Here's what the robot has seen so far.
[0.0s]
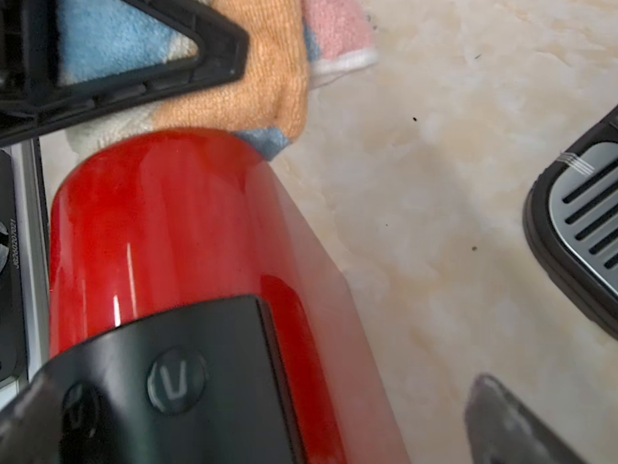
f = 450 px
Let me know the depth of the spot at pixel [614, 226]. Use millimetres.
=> 273 mm.
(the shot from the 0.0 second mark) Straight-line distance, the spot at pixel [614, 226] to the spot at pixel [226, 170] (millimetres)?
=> 241 mm.
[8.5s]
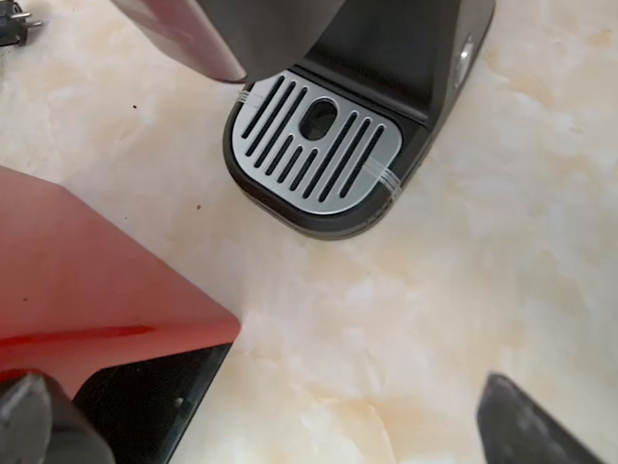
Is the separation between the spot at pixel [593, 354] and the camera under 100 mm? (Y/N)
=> N.
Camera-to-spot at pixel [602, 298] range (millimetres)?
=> 251 mm.
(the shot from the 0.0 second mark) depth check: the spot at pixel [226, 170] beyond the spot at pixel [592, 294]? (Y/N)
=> N.
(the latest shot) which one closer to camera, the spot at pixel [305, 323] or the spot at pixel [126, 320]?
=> The spot at pixel [126, 320].
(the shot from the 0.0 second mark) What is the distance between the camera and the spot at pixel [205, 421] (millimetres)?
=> 95 mm.
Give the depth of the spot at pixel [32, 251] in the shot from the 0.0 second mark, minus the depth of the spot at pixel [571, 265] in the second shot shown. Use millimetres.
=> 100 mm.
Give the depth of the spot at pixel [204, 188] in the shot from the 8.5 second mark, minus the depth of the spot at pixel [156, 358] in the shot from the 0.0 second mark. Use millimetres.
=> 203 mm.
